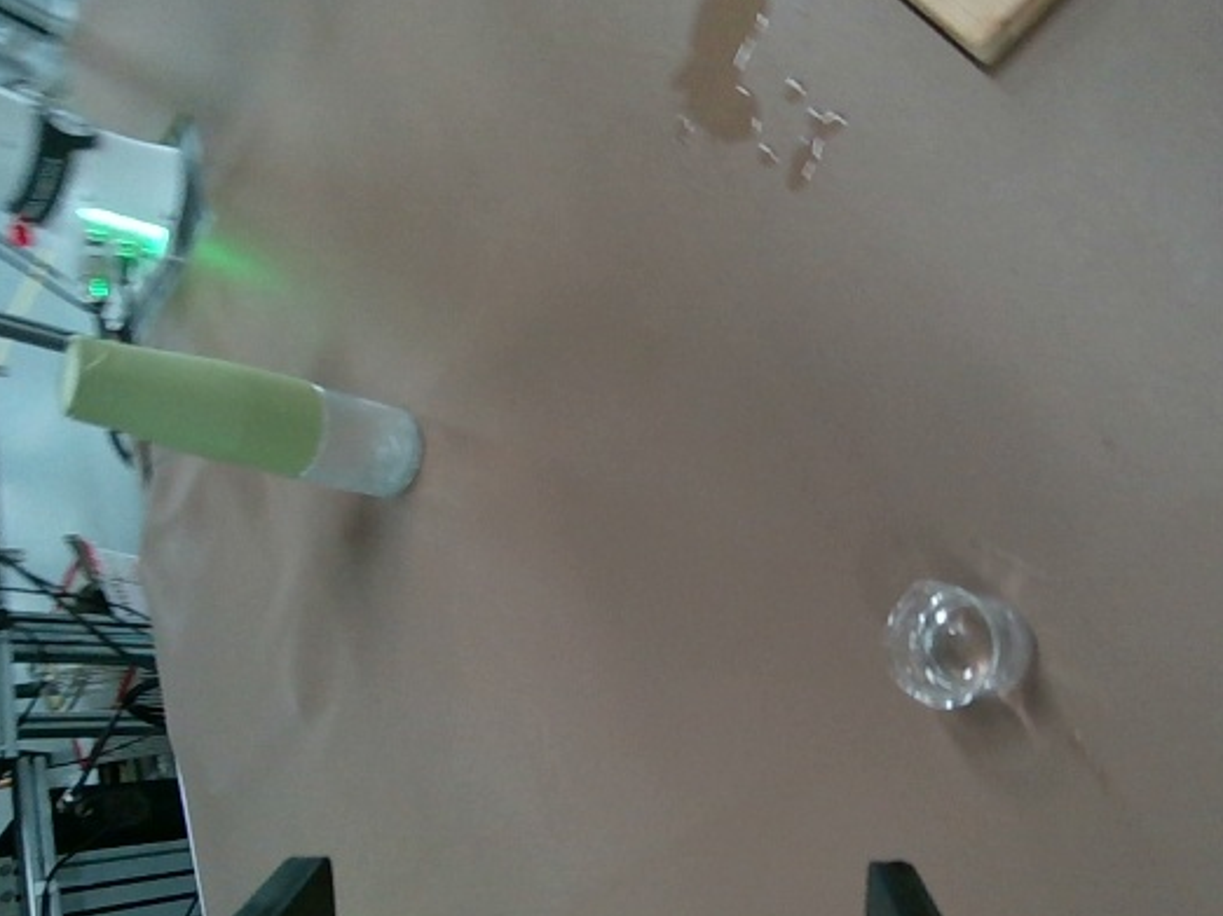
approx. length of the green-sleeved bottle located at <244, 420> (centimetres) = 23.8
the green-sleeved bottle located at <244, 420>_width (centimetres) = 6.7
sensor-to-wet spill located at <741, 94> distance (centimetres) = 54.6
